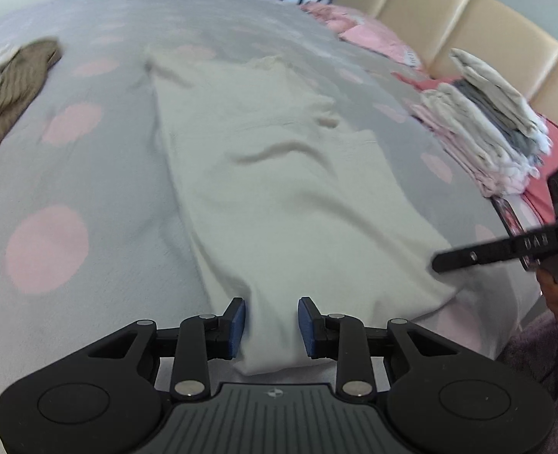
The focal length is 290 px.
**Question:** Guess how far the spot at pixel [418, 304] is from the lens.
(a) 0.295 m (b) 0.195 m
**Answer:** (b) 0.195 m

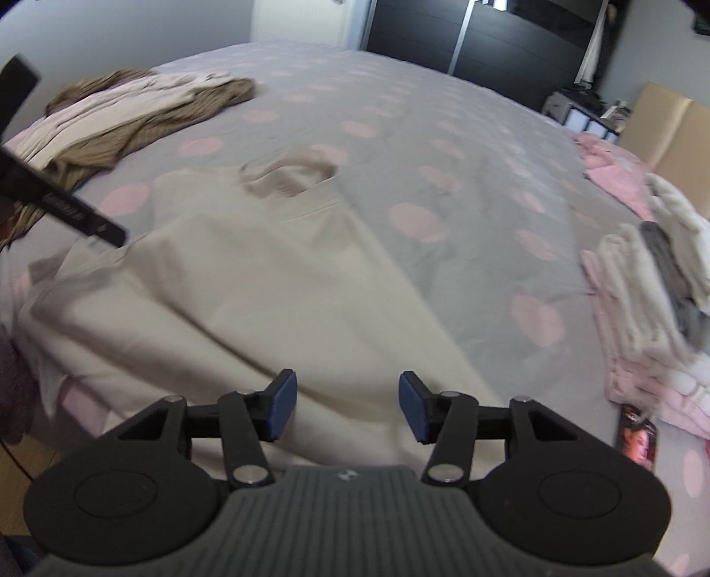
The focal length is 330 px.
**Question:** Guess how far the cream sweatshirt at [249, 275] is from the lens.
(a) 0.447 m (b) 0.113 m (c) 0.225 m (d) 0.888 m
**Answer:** (c) 0.225 m

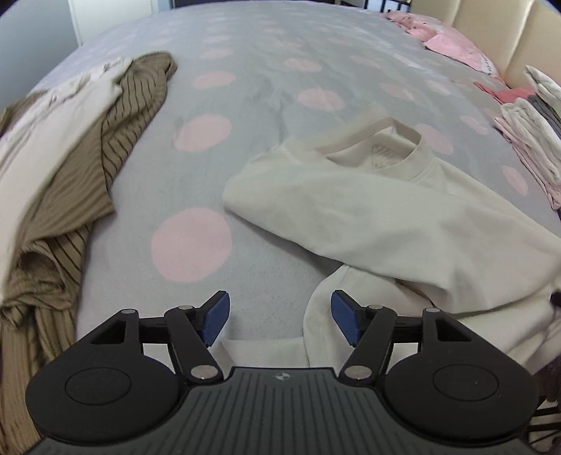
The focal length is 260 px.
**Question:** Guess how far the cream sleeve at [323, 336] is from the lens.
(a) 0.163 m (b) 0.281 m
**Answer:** (a) 0.163 m

